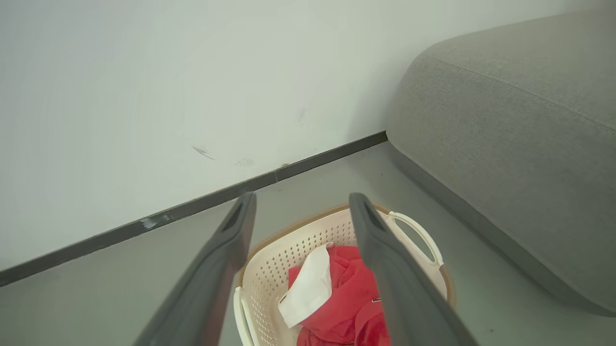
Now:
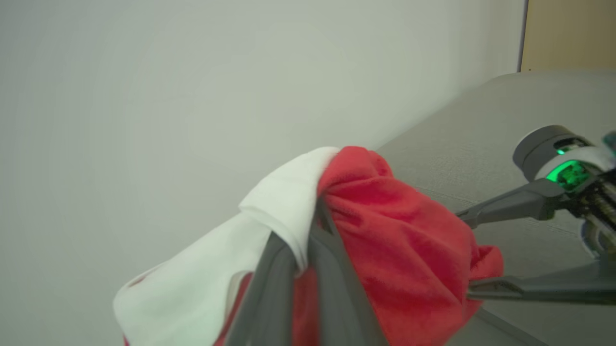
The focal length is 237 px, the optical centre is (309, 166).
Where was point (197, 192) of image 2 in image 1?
[219, 24]
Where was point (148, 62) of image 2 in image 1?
out of view
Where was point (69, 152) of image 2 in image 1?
out of view
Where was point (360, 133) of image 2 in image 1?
[427, 12]
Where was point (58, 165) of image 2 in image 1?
out of view
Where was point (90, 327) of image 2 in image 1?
[97, 152]
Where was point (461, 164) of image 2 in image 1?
[555, 59]
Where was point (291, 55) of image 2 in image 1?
out of view
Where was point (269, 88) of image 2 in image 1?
out of view
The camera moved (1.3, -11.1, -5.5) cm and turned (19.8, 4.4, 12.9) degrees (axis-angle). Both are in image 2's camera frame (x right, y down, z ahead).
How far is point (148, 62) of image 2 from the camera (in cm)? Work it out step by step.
Same point in image 1: out of view, so can't triangulate
Depth ~ 39.1 cm
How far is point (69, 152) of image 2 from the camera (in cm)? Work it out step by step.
Same point in image 1: out of view, so can't triangulate
Depth ~ 36.1 cm
